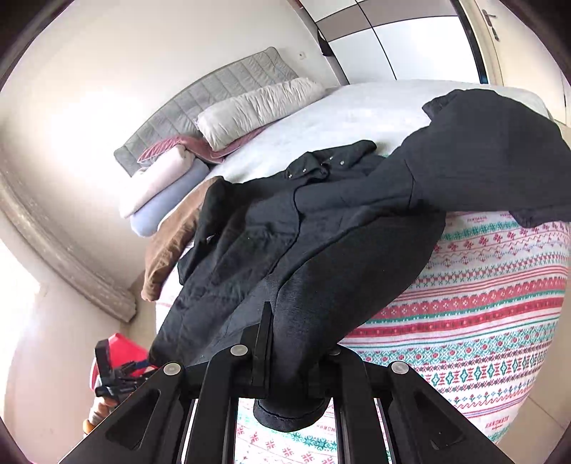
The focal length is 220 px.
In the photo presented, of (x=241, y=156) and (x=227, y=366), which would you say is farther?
(x=241, y=156)

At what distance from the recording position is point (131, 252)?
1724 millimetres

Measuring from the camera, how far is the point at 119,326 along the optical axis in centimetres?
151.9

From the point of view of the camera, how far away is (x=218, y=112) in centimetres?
117.2

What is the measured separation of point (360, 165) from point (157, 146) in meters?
1.288

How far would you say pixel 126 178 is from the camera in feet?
4.744

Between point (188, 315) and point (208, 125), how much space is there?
121.9 centimetres

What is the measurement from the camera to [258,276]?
1.318ft

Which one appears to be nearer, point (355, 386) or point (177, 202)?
point (355, 386)

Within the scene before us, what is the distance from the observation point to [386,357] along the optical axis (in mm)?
235

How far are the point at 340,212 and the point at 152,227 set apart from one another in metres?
1.257

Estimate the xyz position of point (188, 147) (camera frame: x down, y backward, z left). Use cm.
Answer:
(-63.1, -119.7, 62.5)

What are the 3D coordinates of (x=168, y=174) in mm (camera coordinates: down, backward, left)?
(-418, -1090, 683)

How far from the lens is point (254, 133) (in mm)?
1336

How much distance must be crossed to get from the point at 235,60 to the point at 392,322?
2201 mm

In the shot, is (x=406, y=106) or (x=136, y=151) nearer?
(x=406, y=106)

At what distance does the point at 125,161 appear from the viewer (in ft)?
4.213

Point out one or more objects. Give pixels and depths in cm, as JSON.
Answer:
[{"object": "pillows", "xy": [257, 107], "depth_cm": 122.0}]
